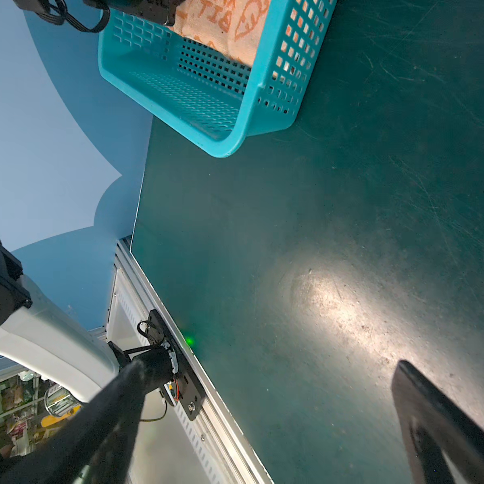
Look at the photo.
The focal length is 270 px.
Q1. how far left-right is the cloth seen at column 223, row 24 relative to the hand
(in cm) Format: JSON Count right as positive.
A1. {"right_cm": -4.0}

Q2. Robot, how far forward along the gripper's pointing direction is the cloth seen at column 223, row 24 from your fingertips? (in cm) Format: JSON
A2. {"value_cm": 33.0}

Q3. Give the vertical distance between the gripper's pointing direction and the cloth seen at column 223, row 24 in the hand-mounted camera view. (in cm) Format: JSON Positive means up.
A3. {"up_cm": 14.4}

